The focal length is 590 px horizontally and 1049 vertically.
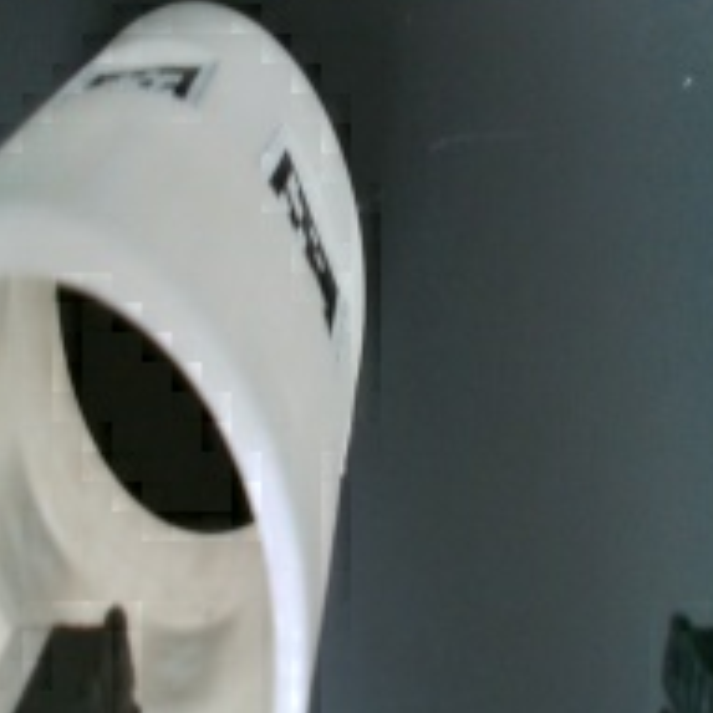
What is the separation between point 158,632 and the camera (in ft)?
0.446

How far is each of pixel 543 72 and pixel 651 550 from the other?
0.092 m

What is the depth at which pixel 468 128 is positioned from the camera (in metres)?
0.164

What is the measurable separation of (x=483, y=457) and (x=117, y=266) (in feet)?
0.438

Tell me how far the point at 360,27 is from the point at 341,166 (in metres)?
0.023

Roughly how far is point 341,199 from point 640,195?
0.088 m

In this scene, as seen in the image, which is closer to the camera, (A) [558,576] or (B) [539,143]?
(B) [539,143]

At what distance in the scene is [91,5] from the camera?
15.3 centimetres

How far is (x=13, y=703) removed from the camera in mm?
71

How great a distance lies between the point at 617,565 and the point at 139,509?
14.7 centimetres

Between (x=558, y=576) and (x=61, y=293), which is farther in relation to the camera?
(x=558, y=576)

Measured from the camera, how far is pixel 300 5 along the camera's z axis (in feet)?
0.513

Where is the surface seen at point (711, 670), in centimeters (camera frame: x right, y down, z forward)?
(4.5, 2.3, 7.6)

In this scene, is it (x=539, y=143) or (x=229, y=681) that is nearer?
(x=229, y=681)

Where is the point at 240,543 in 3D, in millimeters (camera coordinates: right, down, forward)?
(-33, 30, 168)

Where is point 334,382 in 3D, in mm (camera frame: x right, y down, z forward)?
(-4, 3, 105)

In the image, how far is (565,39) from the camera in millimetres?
162

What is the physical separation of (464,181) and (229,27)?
0.068m

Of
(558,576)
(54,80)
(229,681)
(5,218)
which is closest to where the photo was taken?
(5,218)

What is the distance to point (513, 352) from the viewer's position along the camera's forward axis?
174 mm

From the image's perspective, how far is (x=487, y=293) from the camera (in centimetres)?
17.1

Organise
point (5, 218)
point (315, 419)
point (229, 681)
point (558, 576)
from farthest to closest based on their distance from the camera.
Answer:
1. point (558, 576)
2. point (229, 681)
3. point (315, 419)
4. point (5, 218)

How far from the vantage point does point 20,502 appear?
0.406 ft
